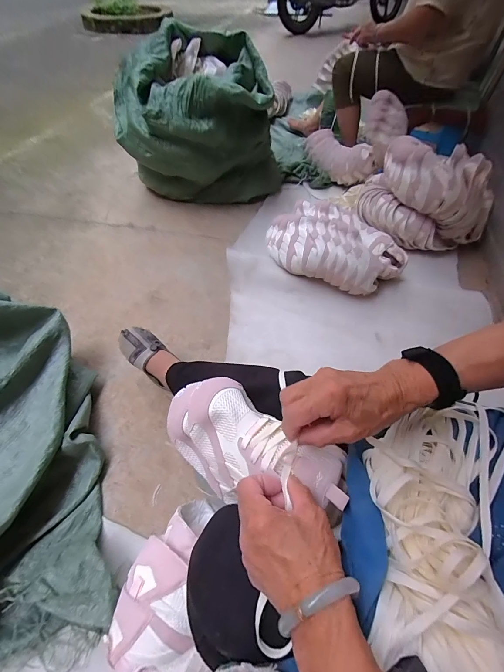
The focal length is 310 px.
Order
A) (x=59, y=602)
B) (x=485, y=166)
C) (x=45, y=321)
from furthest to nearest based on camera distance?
(x=485, y=166)
(x=45, y=321)
(x=59, y=602)

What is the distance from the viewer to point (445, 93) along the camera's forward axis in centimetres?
123.8

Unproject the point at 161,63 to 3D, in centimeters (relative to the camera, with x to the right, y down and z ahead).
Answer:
(-32.7, -99.0, 109.4)

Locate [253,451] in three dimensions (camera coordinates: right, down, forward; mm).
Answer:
(1, 127, 338)

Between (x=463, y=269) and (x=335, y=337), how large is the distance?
59.5 cm

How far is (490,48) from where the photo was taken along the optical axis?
166.8 centimetres

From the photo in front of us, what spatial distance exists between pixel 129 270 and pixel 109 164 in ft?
2.932

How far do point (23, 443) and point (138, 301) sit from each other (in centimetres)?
49.7

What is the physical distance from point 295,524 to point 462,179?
3.749 feet

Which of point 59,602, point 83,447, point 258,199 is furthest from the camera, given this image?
point 258,199

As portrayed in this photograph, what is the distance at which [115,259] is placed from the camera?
1.118 meters

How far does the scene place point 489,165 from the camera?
0.929 meters

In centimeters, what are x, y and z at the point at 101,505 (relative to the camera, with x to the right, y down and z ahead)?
(-30.5, 34.4, 62.9)

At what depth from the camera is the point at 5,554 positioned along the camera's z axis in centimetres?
53.8

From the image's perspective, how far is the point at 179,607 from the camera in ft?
1.312

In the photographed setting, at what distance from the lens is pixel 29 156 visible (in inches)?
69.49

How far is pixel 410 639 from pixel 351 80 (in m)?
1.940

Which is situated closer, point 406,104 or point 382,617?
point 382,617

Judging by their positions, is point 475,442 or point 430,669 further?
point 475,442

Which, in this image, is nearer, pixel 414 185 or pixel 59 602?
pixel 59 602

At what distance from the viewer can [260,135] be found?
1220mm

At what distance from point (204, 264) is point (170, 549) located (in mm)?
855

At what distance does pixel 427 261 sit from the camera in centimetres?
110.1
